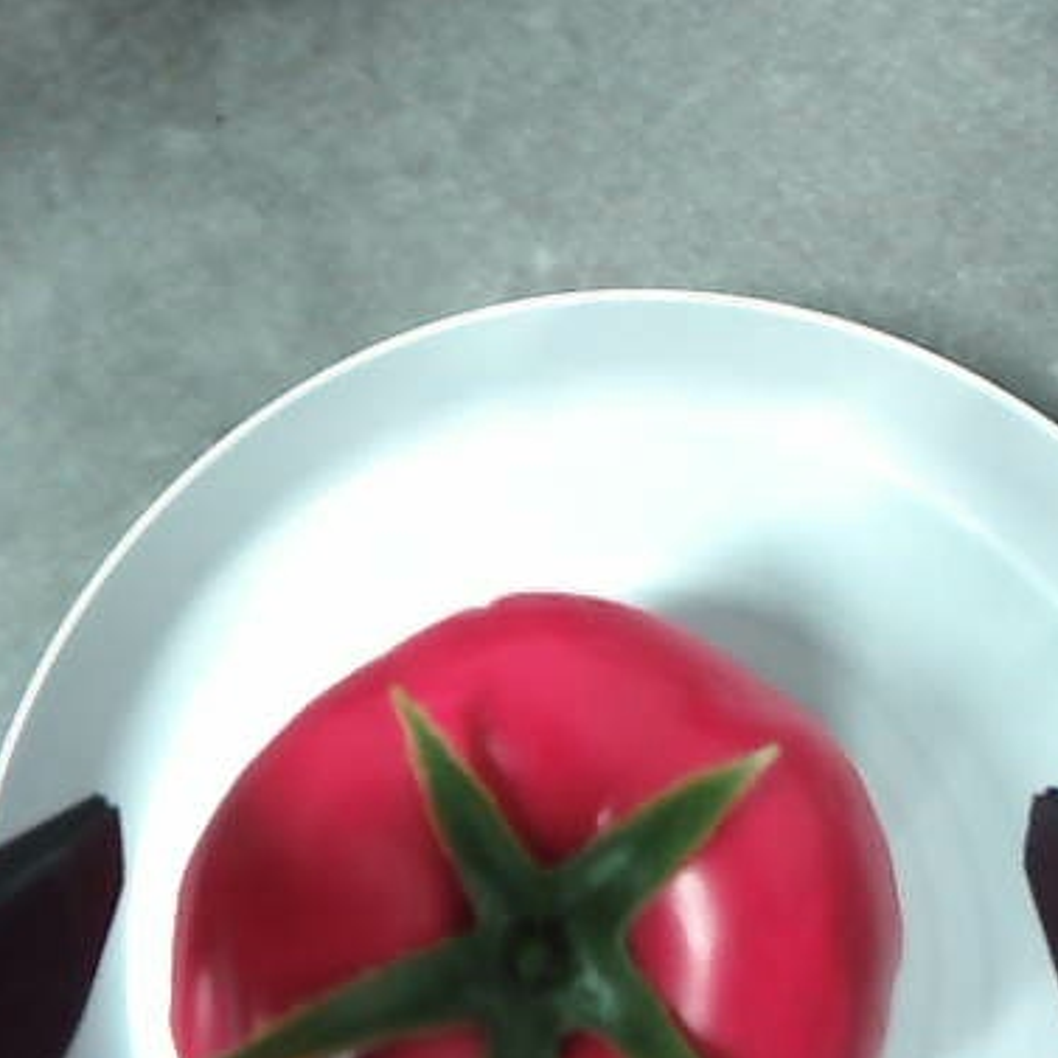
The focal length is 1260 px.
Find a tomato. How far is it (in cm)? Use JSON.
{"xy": [332, 882], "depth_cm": 12.5}
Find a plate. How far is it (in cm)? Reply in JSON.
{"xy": [767, 475], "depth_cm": 18.8}
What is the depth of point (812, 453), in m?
0.186
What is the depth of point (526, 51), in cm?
21.4
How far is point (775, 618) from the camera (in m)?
0.185
